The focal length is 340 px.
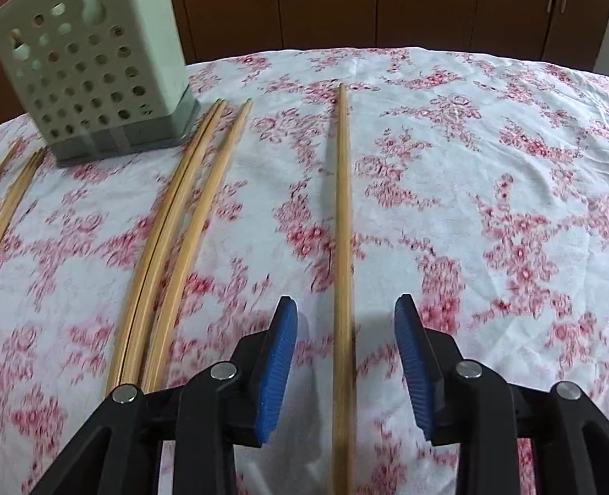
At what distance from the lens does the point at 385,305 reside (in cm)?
13.1

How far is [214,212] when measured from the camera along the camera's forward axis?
6.75 inches

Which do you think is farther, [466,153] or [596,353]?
[466,153]

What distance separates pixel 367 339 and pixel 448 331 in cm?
3.2

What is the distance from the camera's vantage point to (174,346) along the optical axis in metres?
0.13

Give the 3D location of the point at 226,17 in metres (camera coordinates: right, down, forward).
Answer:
(-0.330, -0.872, 1.075)

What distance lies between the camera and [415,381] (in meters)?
0.08

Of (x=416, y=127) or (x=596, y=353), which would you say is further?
(x=416, y=127)

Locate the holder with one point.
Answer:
[94, 62]

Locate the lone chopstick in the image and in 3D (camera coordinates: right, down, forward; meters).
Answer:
(342, 216), at (0.018, -0.014, 0.158)

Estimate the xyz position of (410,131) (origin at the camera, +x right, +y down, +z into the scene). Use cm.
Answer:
(6.7, -7.4, 20.0)

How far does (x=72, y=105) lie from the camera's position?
0.585 ft

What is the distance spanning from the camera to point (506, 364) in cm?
10.8

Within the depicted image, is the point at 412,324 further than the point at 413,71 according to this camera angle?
No

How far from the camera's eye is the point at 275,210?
16.8 centimetres

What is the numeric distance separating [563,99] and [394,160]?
202 mm

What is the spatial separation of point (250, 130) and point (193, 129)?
0.05 meters

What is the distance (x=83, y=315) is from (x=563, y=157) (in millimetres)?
302

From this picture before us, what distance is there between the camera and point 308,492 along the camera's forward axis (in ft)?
0.30
